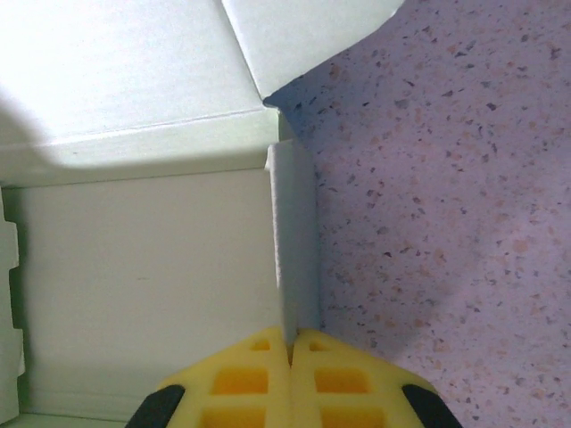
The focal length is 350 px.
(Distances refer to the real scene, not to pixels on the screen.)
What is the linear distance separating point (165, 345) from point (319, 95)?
0.359 ft

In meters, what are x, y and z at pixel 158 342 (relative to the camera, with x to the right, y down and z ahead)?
(-0.049, 0.048, 0.134)

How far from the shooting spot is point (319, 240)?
12.4cm

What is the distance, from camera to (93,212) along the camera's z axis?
5.50 inches

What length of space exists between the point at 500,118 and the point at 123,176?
0.439 feet

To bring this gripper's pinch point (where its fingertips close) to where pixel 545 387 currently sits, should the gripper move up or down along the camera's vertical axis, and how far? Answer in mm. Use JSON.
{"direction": "down", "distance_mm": 18}

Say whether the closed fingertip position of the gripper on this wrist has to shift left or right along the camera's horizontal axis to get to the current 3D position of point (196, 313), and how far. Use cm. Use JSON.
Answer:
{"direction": "left", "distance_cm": 3.5}

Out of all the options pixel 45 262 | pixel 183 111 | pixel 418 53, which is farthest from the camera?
pixel 45 262

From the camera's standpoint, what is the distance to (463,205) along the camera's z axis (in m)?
0.11

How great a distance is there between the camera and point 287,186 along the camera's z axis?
84mm

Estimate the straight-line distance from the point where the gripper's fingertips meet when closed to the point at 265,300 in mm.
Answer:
33

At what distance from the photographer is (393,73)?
11.8 centimetres

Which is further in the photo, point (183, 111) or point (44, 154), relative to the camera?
point (44, 154)

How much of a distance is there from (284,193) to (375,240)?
49mm

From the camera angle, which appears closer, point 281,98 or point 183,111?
point 183,111

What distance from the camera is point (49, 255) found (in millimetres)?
144

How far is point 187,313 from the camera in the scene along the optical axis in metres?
0.13

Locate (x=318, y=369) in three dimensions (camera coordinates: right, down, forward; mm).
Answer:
(7, 31, 71)

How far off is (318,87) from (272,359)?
0.09 metres

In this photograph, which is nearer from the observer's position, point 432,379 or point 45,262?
point 432,379

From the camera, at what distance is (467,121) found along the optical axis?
0.11 meters

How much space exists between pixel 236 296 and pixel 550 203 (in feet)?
0.35

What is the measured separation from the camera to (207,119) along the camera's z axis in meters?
0.10

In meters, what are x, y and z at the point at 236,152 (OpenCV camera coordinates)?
(-0.016, -0.021, 0.115)

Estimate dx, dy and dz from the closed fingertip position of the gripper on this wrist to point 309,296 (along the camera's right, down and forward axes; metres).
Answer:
(0.005, -0.012, 0.009)

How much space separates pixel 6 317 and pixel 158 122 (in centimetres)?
11.1

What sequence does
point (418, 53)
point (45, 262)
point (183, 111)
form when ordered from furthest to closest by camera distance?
point (45, 262) → point (418, 53) → point (183, 111)
